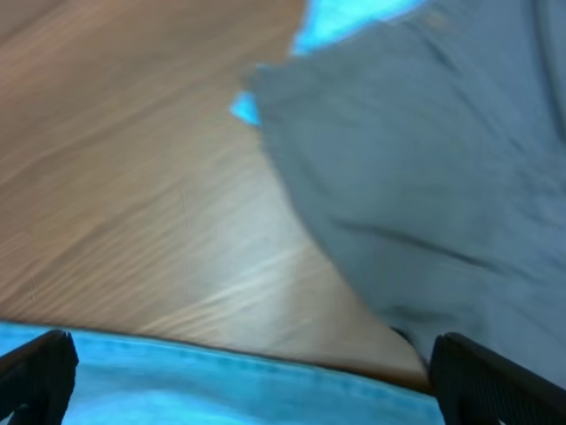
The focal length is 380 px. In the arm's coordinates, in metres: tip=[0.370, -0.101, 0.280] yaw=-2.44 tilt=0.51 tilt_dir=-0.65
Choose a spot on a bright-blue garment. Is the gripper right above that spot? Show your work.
Bright-blue garment: pixel (150, 381)
Where the gripper would land: (288, 265)
Offset right in the image ≈ -0.140 m
Offset up in the image ≈ -0.121 m
Image right, in the arm's axes = (cos(yaw), sin(yaw)) = (cos(-2.44), sin(-2.44)) = (-0.764, -0.645)
Image up, in the arm's axes = (-sin(yaw), cos(yaw)) = (0.645, -0.764)
Move = offset right × image right + offset up × image up = -0.140 × (-0.764, -0.645) + (-0.121) × (0.645, -0.764) = (0.029, 0.183) m
Target = tip + move = (0.370, -0.101) + (0.029, 0.183) = (0.399, 0.082) m
Length of the move = √(0.029² + 0.183²) = 0.185 m
Lined up (within 0.02 m)? 0.185 ≥ 0.02, so no
